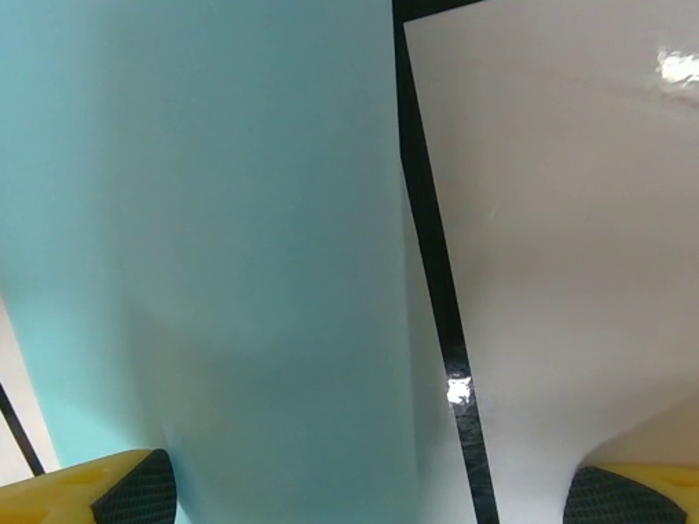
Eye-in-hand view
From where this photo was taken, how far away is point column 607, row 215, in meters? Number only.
0.068
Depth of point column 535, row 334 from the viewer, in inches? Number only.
3.0
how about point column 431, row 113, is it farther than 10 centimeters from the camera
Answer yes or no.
no
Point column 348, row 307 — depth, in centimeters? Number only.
7.8
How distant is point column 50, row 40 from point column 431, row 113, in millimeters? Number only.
54
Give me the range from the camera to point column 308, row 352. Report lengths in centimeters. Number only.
8.2
